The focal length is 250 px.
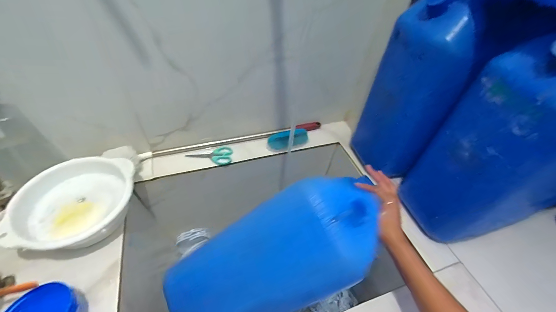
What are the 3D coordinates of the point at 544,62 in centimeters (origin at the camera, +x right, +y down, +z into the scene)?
(37.1, -13.0, 34.4)

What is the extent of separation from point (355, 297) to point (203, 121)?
726 mm

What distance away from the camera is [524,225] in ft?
2.34

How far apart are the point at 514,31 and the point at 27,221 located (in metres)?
0.92

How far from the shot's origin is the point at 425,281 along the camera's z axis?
1.313ft

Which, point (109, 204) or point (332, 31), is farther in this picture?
point (332, 31)

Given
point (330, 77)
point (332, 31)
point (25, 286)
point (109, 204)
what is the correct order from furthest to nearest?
point (330, 77)
point (332, 31)
point (109, 204)
point (25, 286)

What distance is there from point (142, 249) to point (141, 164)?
26.8 cm

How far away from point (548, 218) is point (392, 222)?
54.5 centimetres

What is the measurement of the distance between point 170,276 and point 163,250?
0.38 m

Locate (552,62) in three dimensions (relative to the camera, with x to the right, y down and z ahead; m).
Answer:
(0.379, -0.130, 0.341)

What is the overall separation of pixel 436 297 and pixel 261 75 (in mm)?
563

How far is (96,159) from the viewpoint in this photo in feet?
1.75

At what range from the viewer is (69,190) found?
1.744ft

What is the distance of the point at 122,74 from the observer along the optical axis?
20.20 inches

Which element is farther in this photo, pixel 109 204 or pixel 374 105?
pixel 374 105

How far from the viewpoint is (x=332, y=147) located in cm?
79.2

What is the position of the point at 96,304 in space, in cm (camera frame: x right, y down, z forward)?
(-31.4, 25.7, 42.7)

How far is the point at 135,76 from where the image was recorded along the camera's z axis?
0.52m

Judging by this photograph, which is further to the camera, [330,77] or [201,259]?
[330,77]

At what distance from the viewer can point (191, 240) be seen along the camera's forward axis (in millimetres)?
826

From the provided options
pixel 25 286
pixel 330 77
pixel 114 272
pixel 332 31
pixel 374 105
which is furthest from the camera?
pixel 330 77

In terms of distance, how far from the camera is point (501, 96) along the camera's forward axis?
36.0cm
